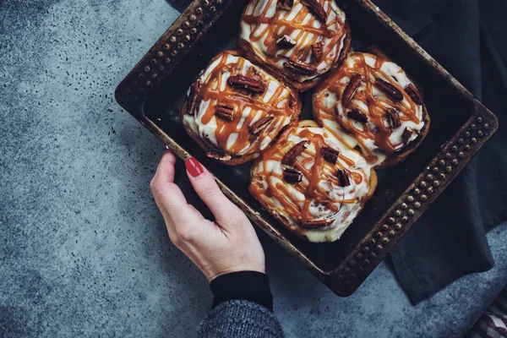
Input: The baking pan handle at (x=413, y=200) is how far from the cinnamon roll at (x=312, y=182)?
Output: 8.6 cm
Input: What is the true 3D distance from the pecan half at (x=247, y=84) to the sweater cuff at (x=242, y=288)?
Output: 16.7 cm
Input: The cinnamon roll at (x=312, y=182): less than 90 cm from camera? Yes or no?
Output: Yes
Input: I need the actual distance from the spot at pixel (x=275, y=85) to the spot at pixel (x=329, y=59), not the on-screen one.
Output: 5.1 cm
